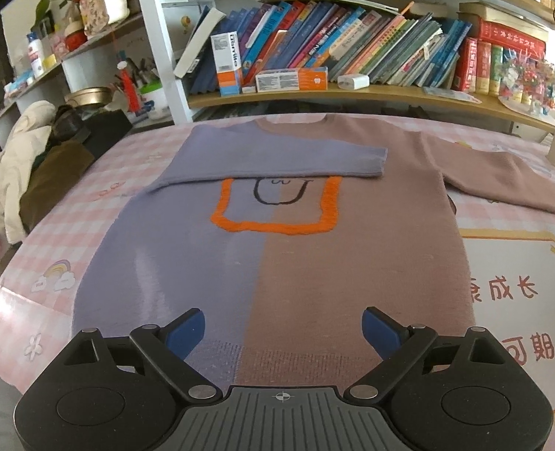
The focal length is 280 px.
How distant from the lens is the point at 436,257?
0.209m

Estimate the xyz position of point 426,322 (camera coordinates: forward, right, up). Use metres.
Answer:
(0.169, 0.107, -0.068)

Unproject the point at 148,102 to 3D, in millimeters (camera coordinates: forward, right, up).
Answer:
(602, -331, 320)

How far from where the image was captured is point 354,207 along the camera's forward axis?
0.888 feet

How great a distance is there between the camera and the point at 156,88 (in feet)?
1.916

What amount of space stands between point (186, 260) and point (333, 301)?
5.42 inches

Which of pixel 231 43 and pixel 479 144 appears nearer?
pixel 479 144

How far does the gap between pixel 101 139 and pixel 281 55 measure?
0.457m

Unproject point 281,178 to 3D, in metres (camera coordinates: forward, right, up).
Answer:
(0.322, 0.005, 0.056)

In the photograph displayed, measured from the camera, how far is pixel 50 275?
0.273 metres

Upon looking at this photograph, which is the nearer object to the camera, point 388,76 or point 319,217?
point 319,217

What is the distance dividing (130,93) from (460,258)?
0.720 m

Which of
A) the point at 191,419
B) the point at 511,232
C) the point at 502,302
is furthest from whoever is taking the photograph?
the point at 511,232

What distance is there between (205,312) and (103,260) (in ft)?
0.477

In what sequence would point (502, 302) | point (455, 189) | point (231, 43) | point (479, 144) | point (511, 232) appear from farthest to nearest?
1. point (231, 43)
2. point (479, 144)
3. point (455, 189)
4. point (511, 232)
5. point (502, 302)

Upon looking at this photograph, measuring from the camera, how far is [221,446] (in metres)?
0.039

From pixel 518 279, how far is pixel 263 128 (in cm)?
41.9

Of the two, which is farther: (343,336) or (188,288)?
(188,288)

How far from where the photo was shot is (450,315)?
168mm

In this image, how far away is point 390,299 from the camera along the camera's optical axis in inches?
7.44

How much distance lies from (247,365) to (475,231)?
0.253 meters

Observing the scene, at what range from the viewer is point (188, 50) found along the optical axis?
1.473ft

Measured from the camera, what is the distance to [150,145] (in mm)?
512
